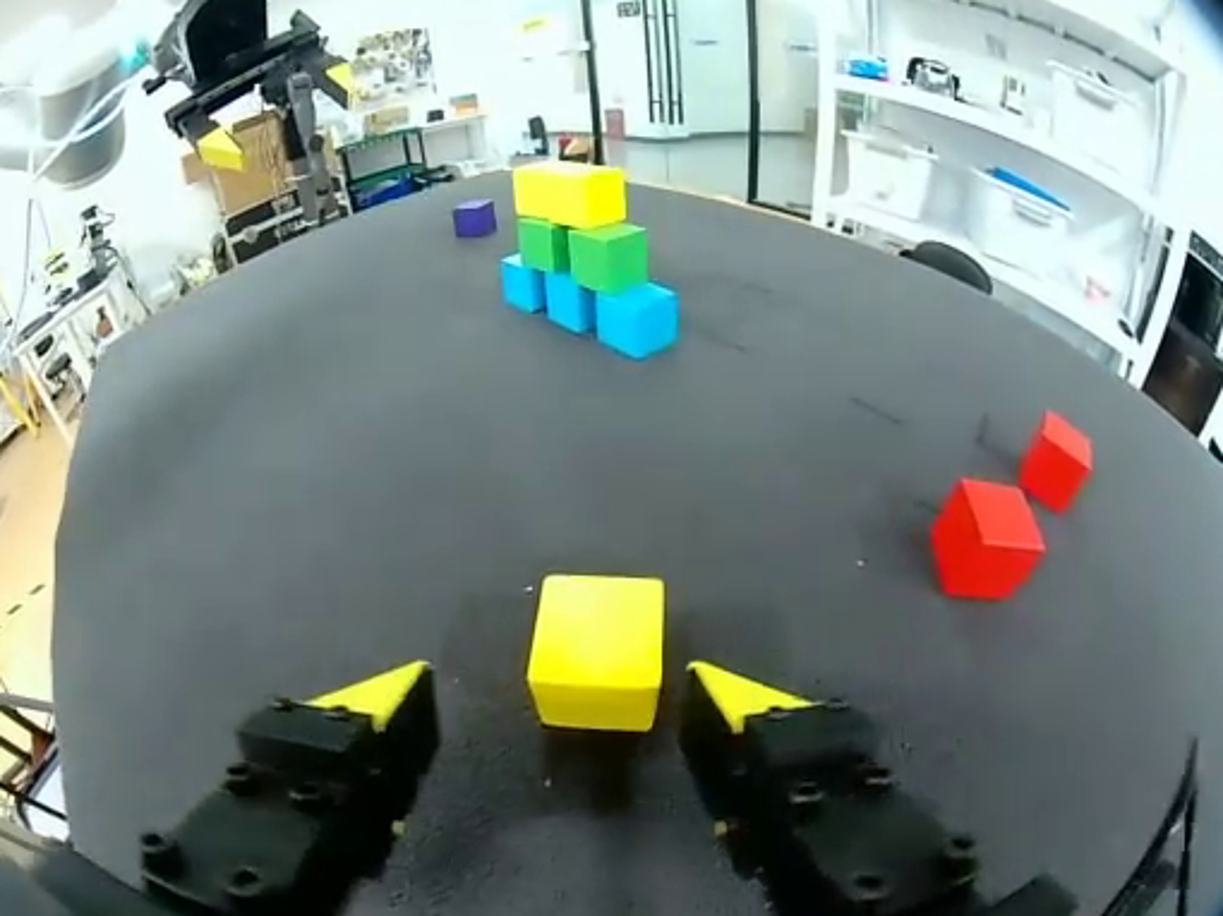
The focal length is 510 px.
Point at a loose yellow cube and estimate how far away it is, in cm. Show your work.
Position in the image: (598, 646)
Opposite edges: (531, 650), (663, 656)
Apparent size = √((663 - 531)² + (656 - 650)²) = 132 px
Physical size ≈ 2.9 cm
Distance from the camera = focal length · physical size / apparent size = 510 · 2.9 / 132 = 11.2 cm
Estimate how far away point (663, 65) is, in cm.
298.5
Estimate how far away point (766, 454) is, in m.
0.193
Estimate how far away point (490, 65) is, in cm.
355.5
